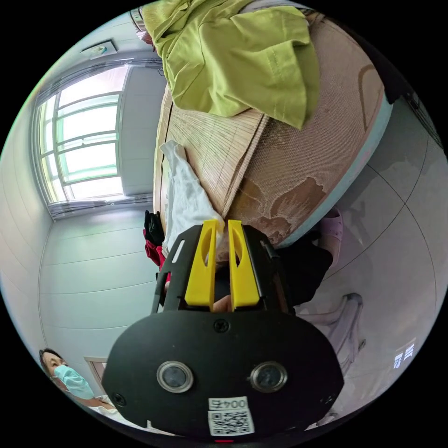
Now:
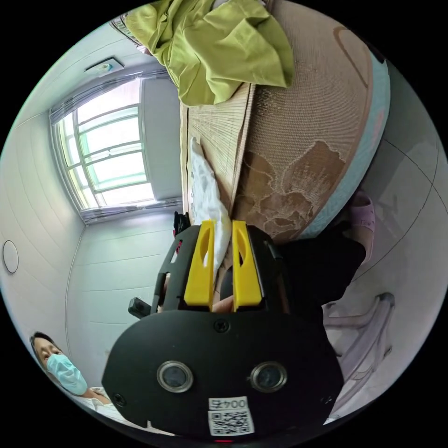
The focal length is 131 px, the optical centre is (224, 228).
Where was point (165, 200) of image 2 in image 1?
[135, 196]
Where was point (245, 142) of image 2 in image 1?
[245, 170]
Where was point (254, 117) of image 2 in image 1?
[257, 148]
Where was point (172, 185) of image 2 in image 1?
[143, 180]
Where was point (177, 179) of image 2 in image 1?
[149, 175]
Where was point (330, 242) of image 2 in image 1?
[301, 251]
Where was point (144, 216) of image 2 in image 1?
[112, 212]
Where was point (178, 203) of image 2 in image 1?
[148, 200]
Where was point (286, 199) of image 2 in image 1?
[271, 222]
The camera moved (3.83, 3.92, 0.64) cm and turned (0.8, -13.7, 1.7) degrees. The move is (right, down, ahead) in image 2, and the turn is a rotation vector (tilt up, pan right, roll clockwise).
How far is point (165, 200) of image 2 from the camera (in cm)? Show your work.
Match in image 1: (135, 196)
Lens distortion: too large to triangulate
Depth: about 317.6 cm
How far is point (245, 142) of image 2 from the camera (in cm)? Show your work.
Match in image 1: (245, 170)
Lens distortion: too large to triangulate
Depth: about 15.6 cm
